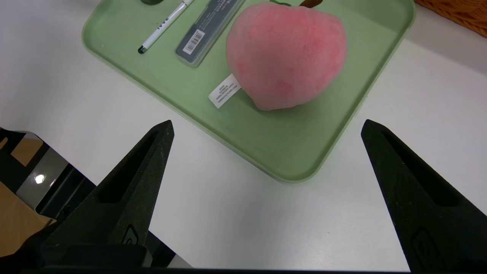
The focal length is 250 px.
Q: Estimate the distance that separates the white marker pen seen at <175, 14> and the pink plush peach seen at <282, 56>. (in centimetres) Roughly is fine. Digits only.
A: 20
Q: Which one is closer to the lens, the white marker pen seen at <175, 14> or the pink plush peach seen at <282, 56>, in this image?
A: pink plush peach
